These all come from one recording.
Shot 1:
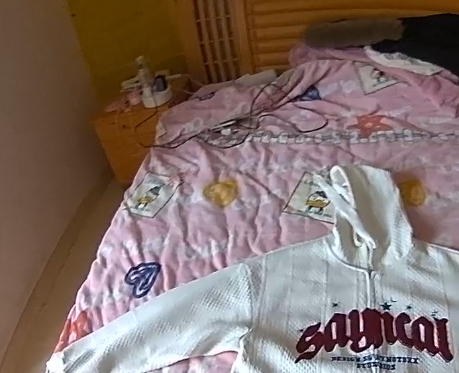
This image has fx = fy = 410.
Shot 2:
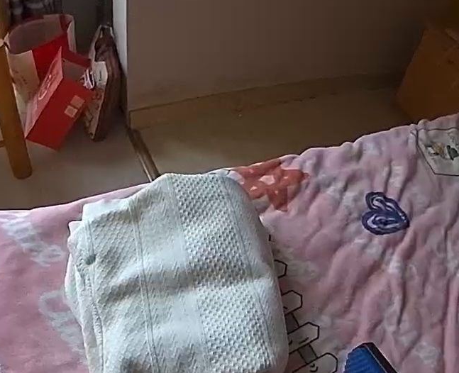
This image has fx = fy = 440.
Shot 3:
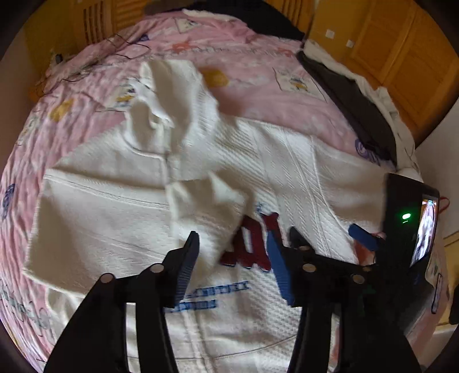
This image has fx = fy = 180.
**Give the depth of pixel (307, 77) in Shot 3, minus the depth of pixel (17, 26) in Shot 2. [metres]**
-0.90 meters.

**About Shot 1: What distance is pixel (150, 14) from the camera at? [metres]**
1.86 meters.

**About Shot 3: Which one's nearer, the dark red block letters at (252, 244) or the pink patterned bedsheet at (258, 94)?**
The dark red block letters.

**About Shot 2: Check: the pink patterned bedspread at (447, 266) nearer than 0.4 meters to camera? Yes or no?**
No.

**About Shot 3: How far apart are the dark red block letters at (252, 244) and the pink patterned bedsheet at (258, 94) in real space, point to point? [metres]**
0.39 meters.

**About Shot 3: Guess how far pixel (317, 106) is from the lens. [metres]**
0.46 meters.

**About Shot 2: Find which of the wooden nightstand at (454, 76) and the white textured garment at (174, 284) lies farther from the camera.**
The wooden nightstand.

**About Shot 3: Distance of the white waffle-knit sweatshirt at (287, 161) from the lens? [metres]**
0.32 meters.

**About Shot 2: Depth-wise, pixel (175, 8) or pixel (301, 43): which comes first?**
Pixel (175, 8).

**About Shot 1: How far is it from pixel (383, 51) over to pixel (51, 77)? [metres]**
1.52 meters.

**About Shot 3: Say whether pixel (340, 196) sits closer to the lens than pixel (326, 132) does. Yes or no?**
Yes.

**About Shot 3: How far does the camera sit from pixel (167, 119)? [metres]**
0.31 meters.

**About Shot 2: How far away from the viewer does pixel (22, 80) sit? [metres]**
1.43 meters.

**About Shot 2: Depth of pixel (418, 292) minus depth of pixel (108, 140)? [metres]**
-0.80 meters.

